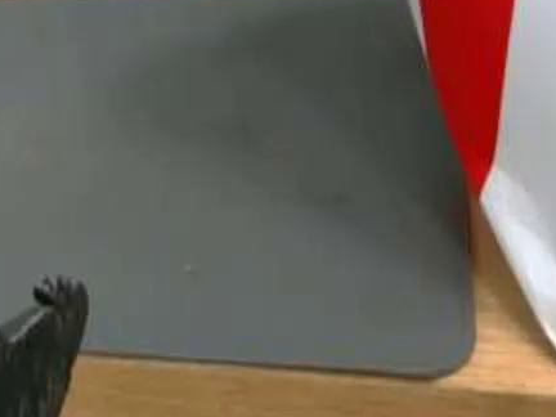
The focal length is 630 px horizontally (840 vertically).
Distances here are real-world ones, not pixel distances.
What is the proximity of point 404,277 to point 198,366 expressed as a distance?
83 millimetres

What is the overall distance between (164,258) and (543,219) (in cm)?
14.8

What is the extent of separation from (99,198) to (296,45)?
18.8cm

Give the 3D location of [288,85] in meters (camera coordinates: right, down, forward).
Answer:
(0.007, -0.055, 0.391)

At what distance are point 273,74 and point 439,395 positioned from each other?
0.239m

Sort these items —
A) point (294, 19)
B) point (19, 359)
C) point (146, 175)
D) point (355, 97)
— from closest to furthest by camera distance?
point (19, 359)
point (146, 175)
point (355, 97)
point (294, 19)

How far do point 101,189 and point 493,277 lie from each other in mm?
187

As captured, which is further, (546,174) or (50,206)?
(50,206)

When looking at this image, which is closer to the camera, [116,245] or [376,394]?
[376,394]

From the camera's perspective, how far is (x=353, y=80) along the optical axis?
389 mm

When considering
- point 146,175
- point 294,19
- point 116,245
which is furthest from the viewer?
point 294,19

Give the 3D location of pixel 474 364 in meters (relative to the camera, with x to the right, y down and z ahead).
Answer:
(0.067, 0.040, 0.207)

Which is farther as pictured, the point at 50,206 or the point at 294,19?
the point at 294,19

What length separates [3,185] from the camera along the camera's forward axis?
1.057ft

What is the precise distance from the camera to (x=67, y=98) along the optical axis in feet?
1.332

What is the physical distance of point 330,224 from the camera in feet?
0.888

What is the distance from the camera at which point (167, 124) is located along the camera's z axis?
0.362m

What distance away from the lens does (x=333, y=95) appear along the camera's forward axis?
37.2 cm

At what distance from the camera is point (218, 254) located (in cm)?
26.1

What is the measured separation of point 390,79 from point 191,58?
14.1 cm

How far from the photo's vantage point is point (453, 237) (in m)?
0.257

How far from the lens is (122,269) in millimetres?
259

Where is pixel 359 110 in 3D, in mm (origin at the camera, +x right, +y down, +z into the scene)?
(46, -40, 353)
